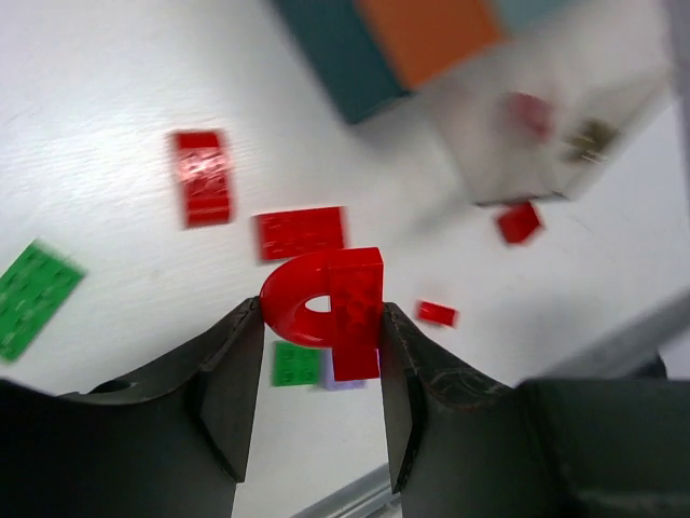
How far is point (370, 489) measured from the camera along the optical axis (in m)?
0.35

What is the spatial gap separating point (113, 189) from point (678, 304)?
0.66 metres

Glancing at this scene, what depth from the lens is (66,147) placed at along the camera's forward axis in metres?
0.25

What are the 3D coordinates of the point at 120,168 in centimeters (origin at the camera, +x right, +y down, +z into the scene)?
(-13.6, -5.9, 26.4)

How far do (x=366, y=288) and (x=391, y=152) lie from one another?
24.7 centimetres

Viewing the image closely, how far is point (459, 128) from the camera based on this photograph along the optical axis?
0.38 meters

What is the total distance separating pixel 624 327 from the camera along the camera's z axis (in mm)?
498

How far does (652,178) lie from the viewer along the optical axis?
0.52m

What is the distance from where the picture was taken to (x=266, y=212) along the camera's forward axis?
306 millimetres

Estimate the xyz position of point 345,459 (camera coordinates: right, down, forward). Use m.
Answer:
(0.007, 0.157, 0.338)

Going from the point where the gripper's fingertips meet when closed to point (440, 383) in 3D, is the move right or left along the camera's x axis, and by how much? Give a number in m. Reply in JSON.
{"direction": "right", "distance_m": 0.024}

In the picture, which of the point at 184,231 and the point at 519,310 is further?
the point at 519,310

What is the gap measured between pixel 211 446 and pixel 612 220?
0.53 metres

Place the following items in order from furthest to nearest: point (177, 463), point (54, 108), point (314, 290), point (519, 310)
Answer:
1. point (519, 310)
2. point (54, 108)
3. point (314, 290)
4. point (177, 463)

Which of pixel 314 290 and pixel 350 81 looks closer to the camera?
pixel 314 290

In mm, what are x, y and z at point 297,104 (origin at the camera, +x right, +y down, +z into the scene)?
(-30, -118, 315)

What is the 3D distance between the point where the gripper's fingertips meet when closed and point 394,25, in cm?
16.5

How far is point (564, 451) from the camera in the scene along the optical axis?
1.39 inches

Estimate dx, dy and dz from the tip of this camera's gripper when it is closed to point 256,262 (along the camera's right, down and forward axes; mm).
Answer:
(-53, -17, 154)

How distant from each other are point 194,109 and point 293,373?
0.640 feet

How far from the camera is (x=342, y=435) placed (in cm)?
33.7

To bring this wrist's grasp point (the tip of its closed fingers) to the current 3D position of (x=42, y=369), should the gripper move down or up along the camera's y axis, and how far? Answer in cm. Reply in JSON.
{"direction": "down", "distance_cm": 4.6}

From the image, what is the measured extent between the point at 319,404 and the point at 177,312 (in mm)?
129

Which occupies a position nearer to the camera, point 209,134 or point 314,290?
point 314,290

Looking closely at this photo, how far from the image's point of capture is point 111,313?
263 millimetres

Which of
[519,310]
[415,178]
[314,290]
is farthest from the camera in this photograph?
[519,310]

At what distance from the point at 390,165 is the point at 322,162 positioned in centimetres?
6.2
